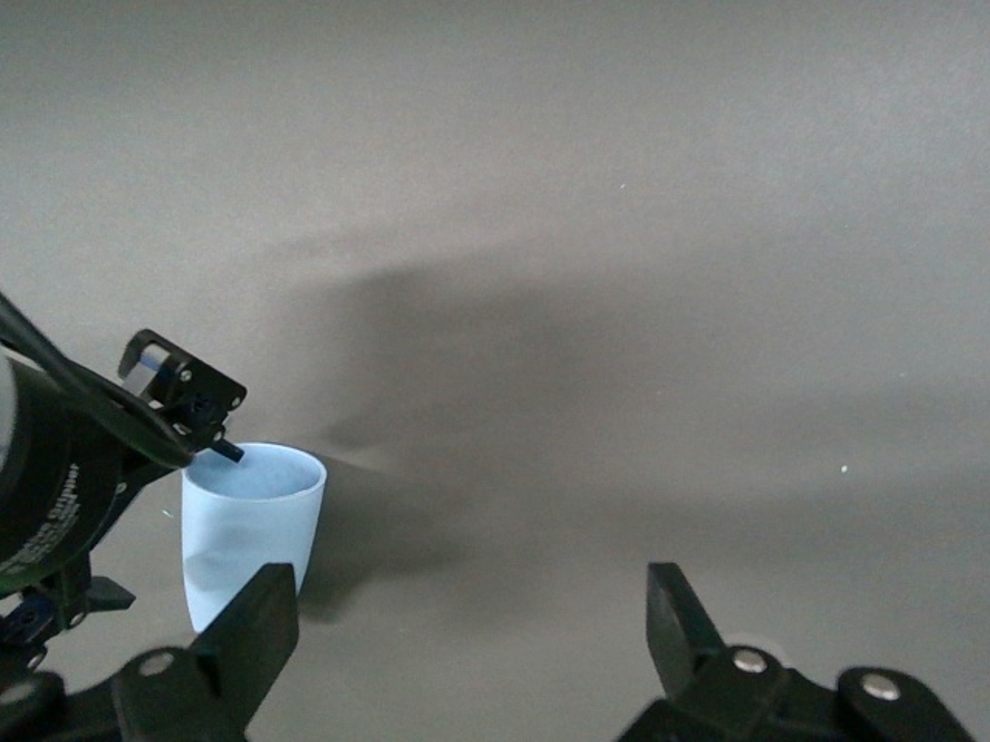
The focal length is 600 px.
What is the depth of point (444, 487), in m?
0.38
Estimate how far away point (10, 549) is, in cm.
18.6
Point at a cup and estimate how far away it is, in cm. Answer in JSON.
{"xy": [249, 510], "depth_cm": 30.1}
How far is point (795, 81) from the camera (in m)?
0.33
